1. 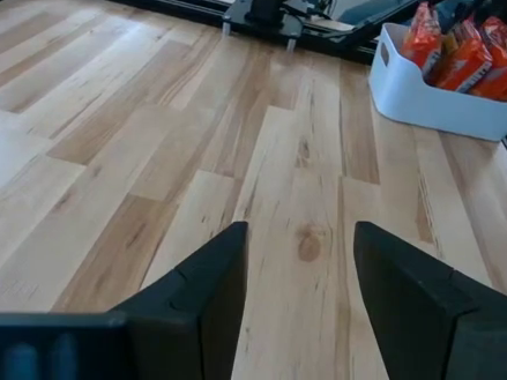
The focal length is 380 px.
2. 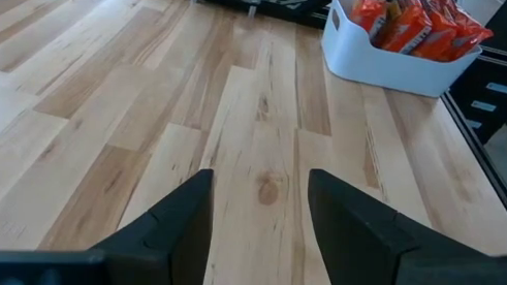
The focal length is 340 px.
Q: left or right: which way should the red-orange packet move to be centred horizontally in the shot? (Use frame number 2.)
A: Left.
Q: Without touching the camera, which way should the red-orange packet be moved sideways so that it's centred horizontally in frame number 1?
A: Left.
